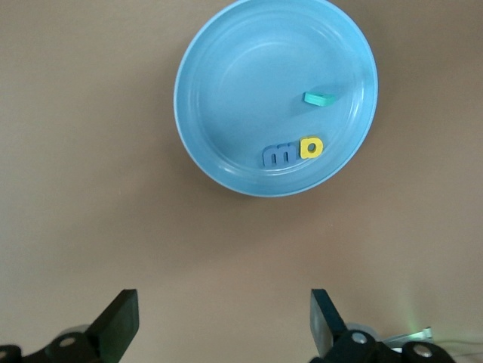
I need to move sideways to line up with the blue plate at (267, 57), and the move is 3 centimetres right.
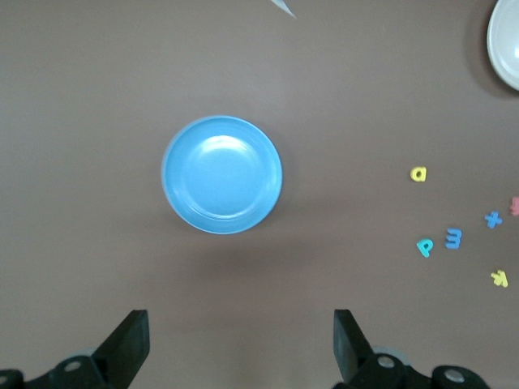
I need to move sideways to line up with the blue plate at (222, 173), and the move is 6 centimetres left.
